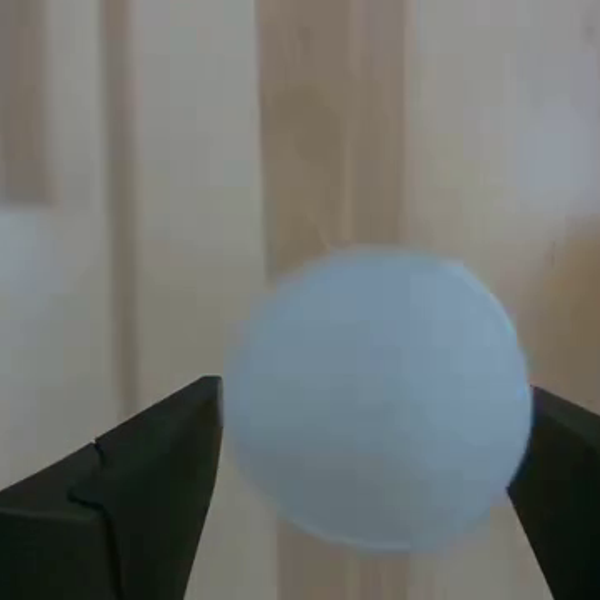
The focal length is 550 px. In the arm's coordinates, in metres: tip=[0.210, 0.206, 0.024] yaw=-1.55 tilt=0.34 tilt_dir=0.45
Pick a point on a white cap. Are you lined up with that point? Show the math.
White cap: pixel (379, 397)
Where the gripper would land: (356, 395)
Offset right in the picture: about 0.004 m
Offset up in the picture: about 0.005 m
Picture right, in the arm's axes = (cos(yaw), sin(yaw)) = (cos(-1.55), sin(-1.55)) = (0.021, -1.000)
Picture up, in the arm's axes = (-sin(yaw), cos(yaw)) = (1.000, 0.021)
Move = offset right * picture right + offset up * picture up = 0.004 * (0.021, -1.000) + 0.005 * (1.000, 0.021) = (0.005, -0.004) m
New position = tip + move = (0.210, 0.206) + (0.005, -0.004) = (0.215, 0.202) m
Distance to move = sqrt(0.005^2 + (-0.004)^2) = 0.006 m
Lined up (within 0.02 m)? 0.006 < 0.02, so yes
